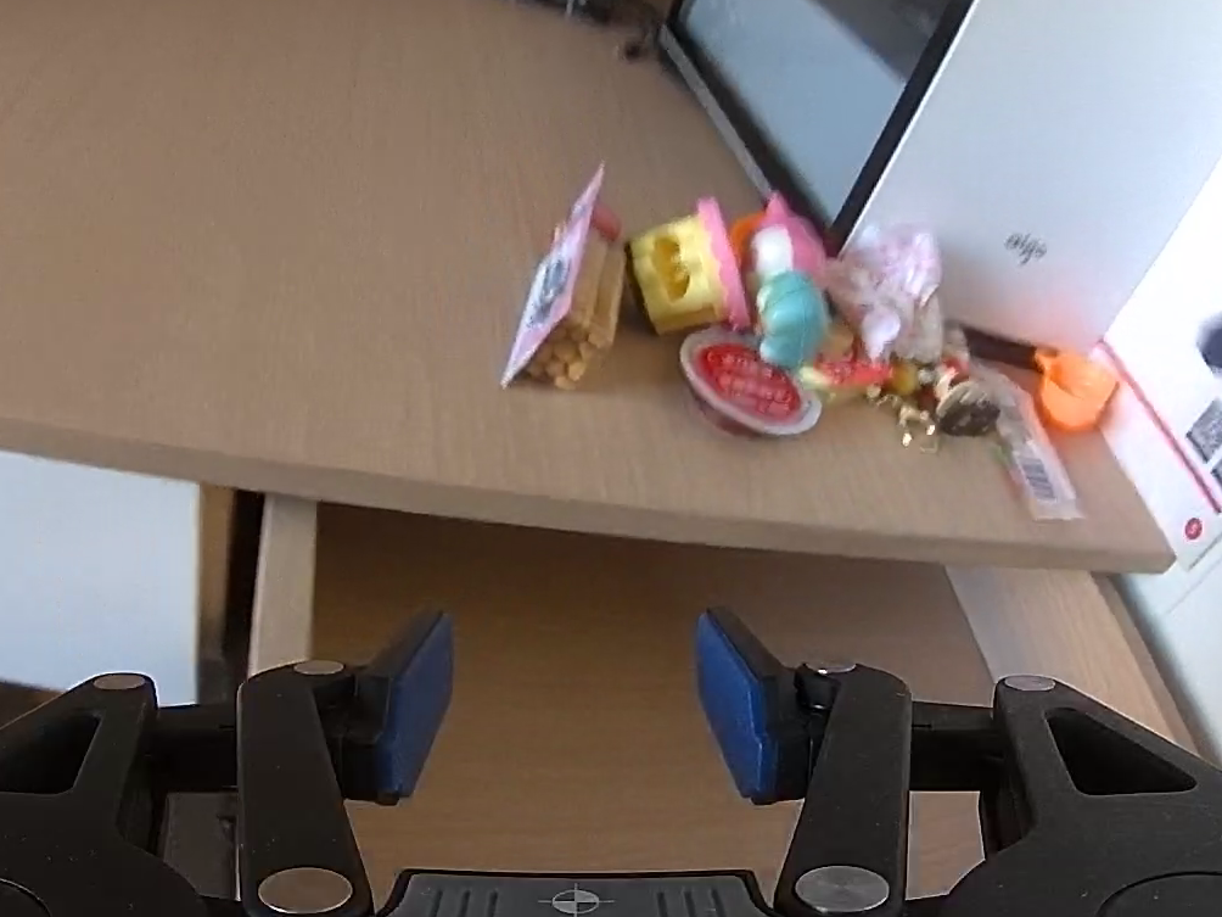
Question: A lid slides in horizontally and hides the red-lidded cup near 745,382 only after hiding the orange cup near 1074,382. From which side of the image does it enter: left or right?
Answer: Right.

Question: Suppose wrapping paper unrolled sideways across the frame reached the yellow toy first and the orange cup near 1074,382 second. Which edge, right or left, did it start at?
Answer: Left.

